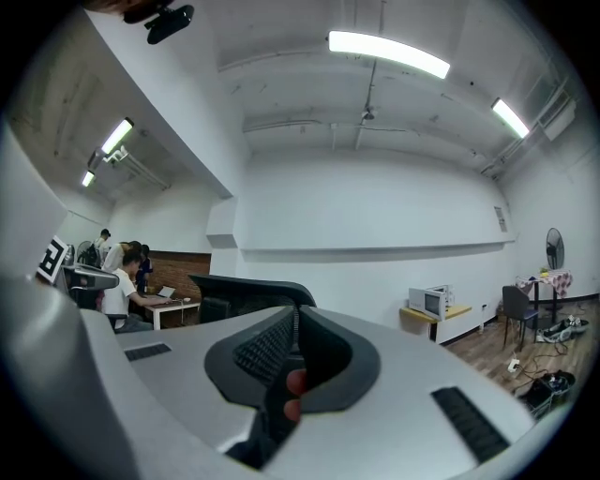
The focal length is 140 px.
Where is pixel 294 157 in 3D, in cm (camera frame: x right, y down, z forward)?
(-8.8, -127.3, 205.3)

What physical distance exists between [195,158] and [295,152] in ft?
4.981

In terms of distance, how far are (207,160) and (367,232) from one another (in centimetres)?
194.1

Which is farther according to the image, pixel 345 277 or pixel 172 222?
pixel 172 222

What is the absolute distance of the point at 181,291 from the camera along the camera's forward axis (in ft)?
5.829

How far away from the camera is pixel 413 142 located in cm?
168.8

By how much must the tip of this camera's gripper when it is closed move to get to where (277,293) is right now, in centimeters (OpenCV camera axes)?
(-3.3, 4.8, 13.5)

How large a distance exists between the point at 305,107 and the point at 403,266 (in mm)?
2549

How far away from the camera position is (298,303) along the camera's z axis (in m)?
0.266

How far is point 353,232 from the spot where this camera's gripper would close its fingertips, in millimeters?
1653

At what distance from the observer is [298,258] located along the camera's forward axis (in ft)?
5.779

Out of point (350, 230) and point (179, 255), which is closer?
point (350, 230)

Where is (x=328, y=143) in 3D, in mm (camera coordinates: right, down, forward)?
(449, -1499, 1996)

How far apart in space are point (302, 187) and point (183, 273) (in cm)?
229.0

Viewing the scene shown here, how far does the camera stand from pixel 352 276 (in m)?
1.635

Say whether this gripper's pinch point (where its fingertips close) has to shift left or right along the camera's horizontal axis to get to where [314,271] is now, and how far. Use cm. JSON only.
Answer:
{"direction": "right", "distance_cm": 17.9}

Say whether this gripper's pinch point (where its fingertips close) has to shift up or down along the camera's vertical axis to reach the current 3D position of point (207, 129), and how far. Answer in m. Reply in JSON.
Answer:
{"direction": "up", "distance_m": 1.157}

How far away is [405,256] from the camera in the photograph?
1.620m

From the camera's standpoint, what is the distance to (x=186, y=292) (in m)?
1.766

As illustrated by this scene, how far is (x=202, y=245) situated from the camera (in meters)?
1.827

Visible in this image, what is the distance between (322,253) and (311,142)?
5.655 ft

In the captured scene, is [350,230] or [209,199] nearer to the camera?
[350,230]

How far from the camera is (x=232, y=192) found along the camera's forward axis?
169.0cm

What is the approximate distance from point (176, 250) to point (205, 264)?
62.7 centimetres

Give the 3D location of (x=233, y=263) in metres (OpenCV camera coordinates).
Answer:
(-0.817, 0.323, 1.628)
